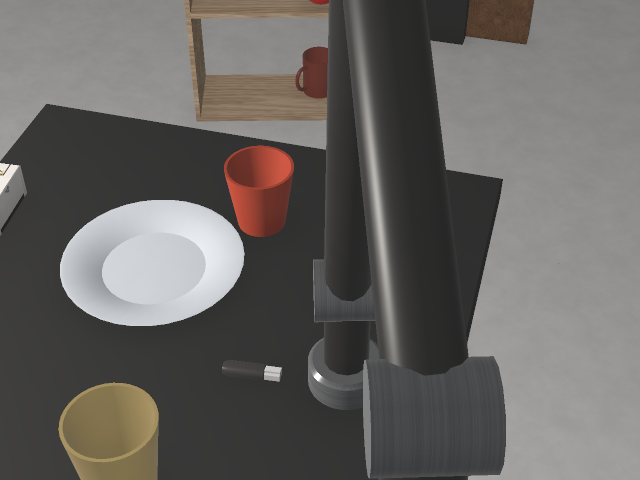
the plug at (251,370) depth from viewpoint - 0.966 m.
the surface at (199,39) z distance from camera - 2.655 m.
less depth (the surface at (119,236) vs the surface at (81,37)) - The surface at (119,236).
depth gap the surface at (290,159) vs the surface at (444,331) - 0.636 m.
the plate at (152,262) z-depth - 1.085 m.
